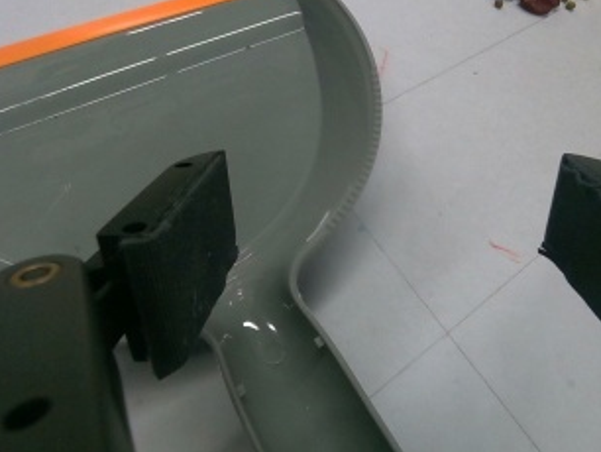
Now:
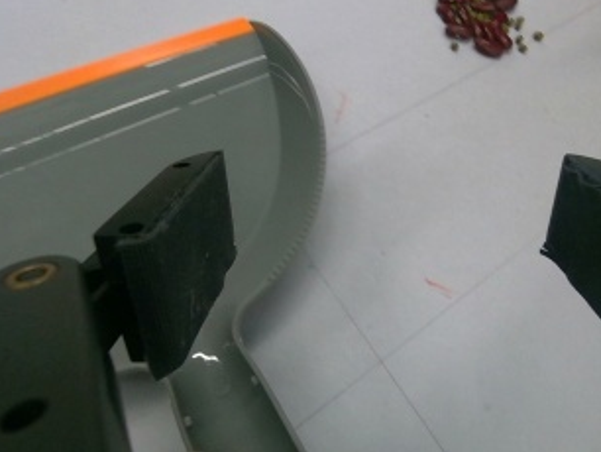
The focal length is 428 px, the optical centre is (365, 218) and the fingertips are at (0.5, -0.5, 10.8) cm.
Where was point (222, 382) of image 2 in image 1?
[277, 349]
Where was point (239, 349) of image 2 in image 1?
[298, 307]
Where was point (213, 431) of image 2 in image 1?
[268, 401]
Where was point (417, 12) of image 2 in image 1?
out of view
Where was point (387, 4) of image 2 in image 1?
out of view
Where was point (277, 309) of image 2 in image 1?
[329, 273]
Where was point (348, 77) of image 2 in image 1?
[389, 33]
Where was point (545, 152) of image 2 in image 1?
out of view
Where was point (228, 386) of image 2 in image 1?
[284, 352]
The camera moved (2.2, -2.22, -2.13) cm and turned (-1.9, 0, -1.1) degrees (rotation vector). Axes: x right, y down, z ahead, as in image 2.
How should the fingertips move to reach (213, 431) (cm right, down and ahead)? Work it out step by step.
Match in image 1: (268, 401)
Lens distortion: small
Corrected for the turn = (268, 401) rotated by (1.9, 0, 1.1) degrees = (266, 383)
Parallax in x = 266 - 213 = 53 px
Pixels from centre = 266 - 365 = -99 px
Depth = (focal length · move right - pixels from centre · move ahead) / parallax = (428 · 2.2 - (-99) · (-2.13)) / 53 = (941.6 - 210.87) / 53 = 730.73 / 53 = 13.8 cm
Right of the camera = (x - centre x) · depth / focal length = (213 - 365) · 13.8 / 428 = -4.9 cm
Down from the camera = (y - centre y) · depth / focal length = (431 - 218) · 13.8 / 428 = 6.9 cm
Offset = (right, down, depth) - fingertips = (-4.9, 6.9, 13.8) - (0.5, -0.5, 10.8) = (-5.4, 7.4, 3.0) cm
Is that point where the fingertips would close? no
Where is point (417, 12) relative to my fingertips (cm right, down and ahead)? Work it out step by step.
Match in image 1: out of view, so can't triangulate
Depth by eye ≈ 25.0 cm
Right of the camera = (x - centre x) · depth / focal length = (417 - 365) · 25.0 / 428 = 3.0 cm
Down from the camera = (y - centre y) · depth / focal length = (12 - 218) · 25.0 / 428 = -12.0 cm
Offset = (right, down, depth) - fingertips = (3.0, -12.0, 25.0) - (0.5, -0.5, 10.8) = (2.5, -11.5, 14.2) cm
Is that point where the fingertips would close? no
